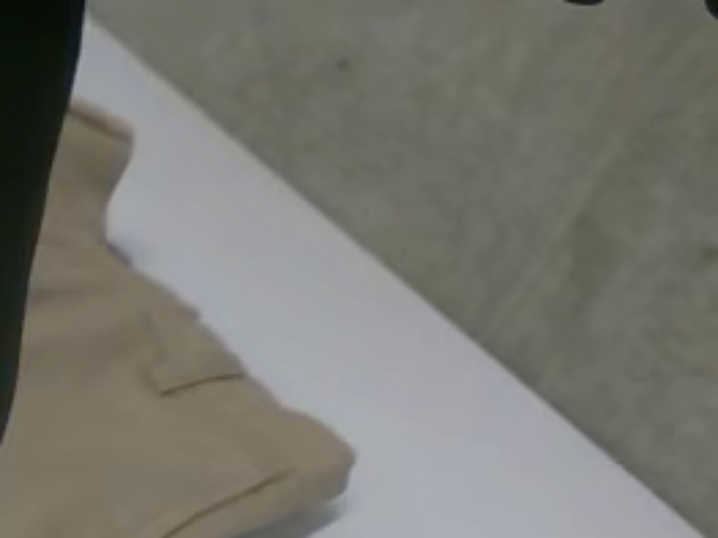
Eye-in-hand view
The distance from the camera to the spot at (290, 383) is 625 mm.
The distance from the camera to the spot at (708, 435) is 688 mm.
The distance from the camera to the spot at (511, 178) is 763 mm.
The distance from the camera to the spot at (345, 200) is 841 mm.
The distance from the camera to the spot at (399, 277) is 814 mm.
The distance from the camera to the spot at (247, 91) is 888 mm.
